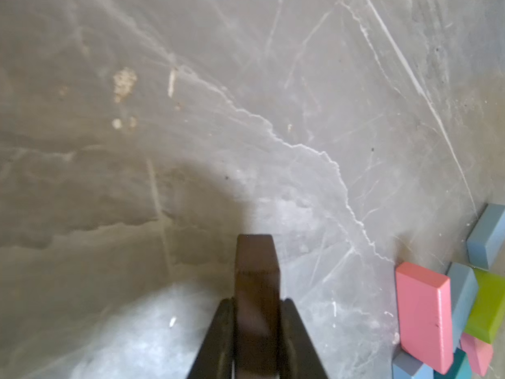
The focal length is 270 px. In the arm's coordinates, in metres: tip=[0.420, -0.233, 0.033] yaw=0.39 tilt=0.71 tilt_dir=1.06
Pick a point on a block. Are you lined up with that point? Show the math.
Block: pixel (255, 274)
Going straight down, the gripper lands at: (252, 313)
Gap right in the image ≈ -0.005 m
Gap up in the image ≈ 0.018 m
Image right, in the arm's axes = (cos(yaw), sin(yaw)) = (cos(0.39), sin(0.39)) = (0.925, 0.380)
Image up, in the arm's axes = (-sin(yaw), cos(yaw)) = (-0.380, 0.925)
Move = gap right × image right + gap up × image up = -0.005 × (0.925, 0.380) + 0.018 × (-0.380, 0.925) = (-0.011, 0.015) m
New position = tip + move = (0.420, -0.233) + (-0.011, 0.015) = (0.409, -0.218) m
Distance to move = √((-0.011)² + 0.015²) = 0.019 m
Lined up (within 0.02 m)? 0.019 < 0.02, so yes
